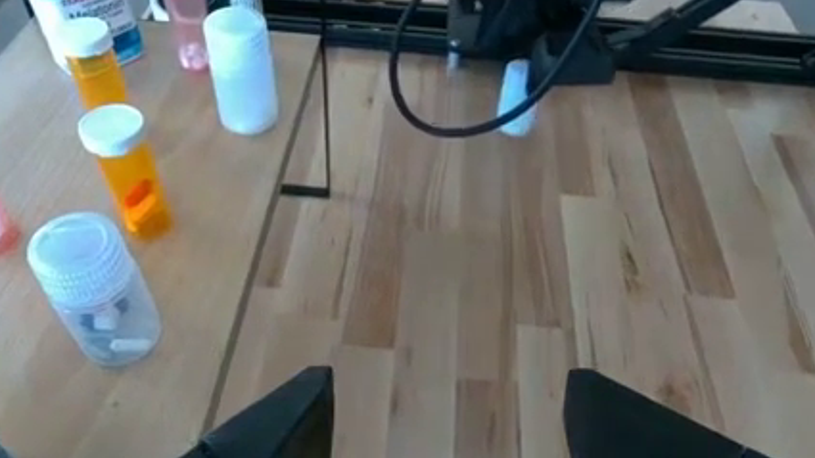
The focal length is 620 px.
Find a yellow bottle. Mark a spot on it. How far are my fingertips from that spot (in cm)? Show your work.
Where the fingertips would meet: at (462, 399), depth ≈ 11.0 cm
Yellow bottle: at (83, 35), depth ≈ 31.0 cm
Forward = object depth - fingertip depth = 31.0 - 11.0 = 20.0 cm
Right of the fingertips ≈ -17.2 cm
Down from the fingertips ≈ -14.8 cm
Straight-line distance = √(forward² + right² + down²) = √(20.0² + (-17.2)² + (-14.8)²) = 30.2 cm
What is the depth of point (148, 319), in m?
0.26
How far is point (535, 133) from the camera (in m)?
0.60
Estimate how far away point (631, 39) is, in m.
0.65
